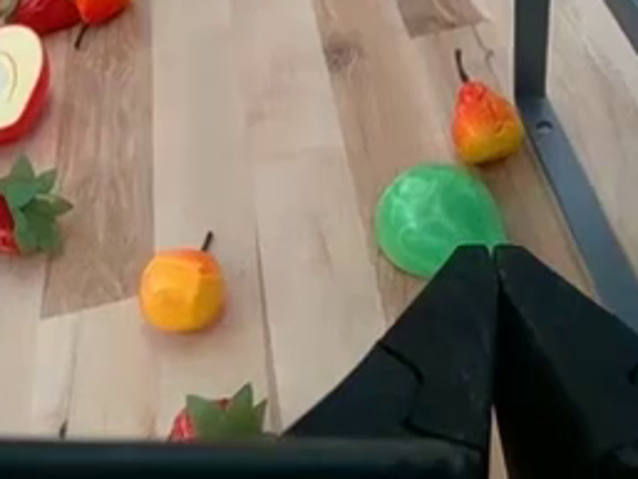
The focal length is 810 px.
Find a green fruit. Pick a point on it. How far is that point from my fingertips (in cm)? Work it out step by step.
Where the fingertips would meet: pixel (496, 280), depth ≈ 10.9 cm
Green fruit: pixel (440, 214), depth ≈ 31.2 cm
Ahead = object depth - fingertip depth = 31.2 - 10.9 = 20.3 cm
Right of the fingertips ≈ -0.2 cm
Down from the fingertips ≈ 0.9 cm
Straight-line distance = sqrt(ahead^2 + right^2 + down^2) = sqrt(20.3^2 + (-0.2)^2 + 0.9^2) = 20.3 cm
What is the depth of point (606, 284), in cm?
30.6
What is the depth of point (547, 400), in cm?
7.4
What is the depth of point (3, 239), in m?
0.326
